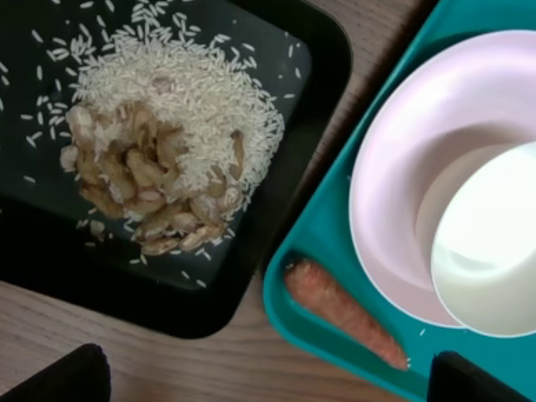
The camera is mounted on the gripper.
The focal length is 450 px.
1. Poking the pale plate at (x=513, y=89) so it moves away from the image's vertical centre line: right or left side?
left
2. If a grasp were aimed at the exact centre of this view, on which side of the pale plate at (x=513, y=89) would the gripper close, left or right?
left
